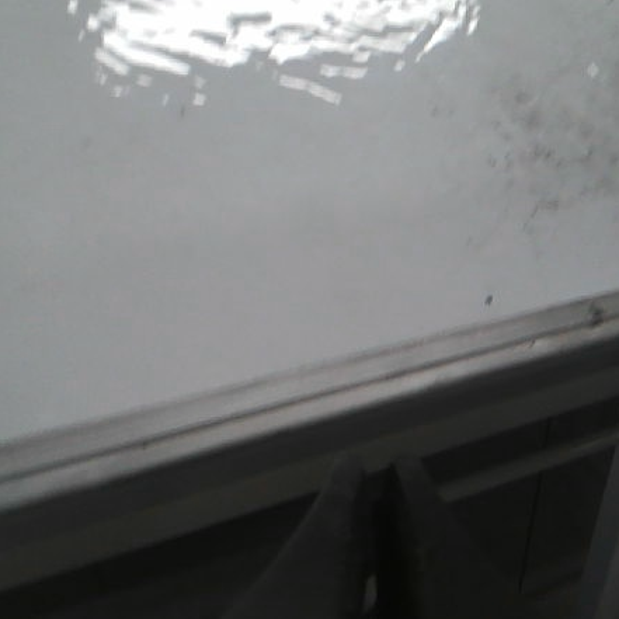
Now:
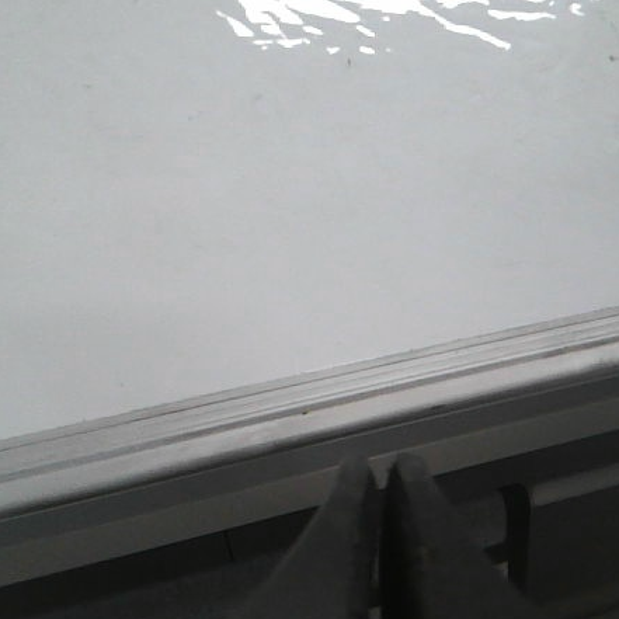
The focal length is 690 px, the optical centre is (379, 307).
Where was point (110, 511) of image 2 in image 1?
out of view
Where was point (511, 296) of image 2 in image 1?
[352, 325]
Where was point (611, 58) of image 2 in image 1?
[433, 112]
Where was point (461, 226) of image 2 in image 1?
[302, 261]
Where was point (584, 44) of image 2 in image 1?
[409, 99]
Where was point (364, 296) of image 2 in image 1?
[207, 329]
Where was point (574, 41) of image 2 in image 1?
[401, 96]
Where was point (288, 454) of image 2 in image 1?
[127, 487]
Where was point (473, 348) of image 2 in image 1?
[317, 375]
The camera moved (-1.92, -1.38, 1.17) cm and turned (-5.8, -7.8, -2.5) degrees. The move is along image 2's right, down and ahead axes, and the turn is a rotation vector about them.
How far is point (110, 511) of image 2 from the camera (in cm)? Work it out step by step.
Match in image 1: out of view, so can't triangulate
Depth by eye ≈ 18.9 cm
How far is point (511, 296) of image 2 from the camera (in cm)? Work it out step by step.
Match in image 1: (352, 325)
Lens distortion: small
With the camera's turn undone = (352, 325) rotated by (5.8, 7.8, 2.5) degrees = (447, 256)
Shift in x = 447 − 511 = -64 px
Pixels from centre = 447 − 379 = 68 px
Depth = (focal length × move right − pixels from centre × move ahead) / shift = (690 × (-1.92) − 68 × 1.17) / (-64) = (-1324.8 − 79.56) / (-64) = -1404.36 / (-64) = 21.9 cm
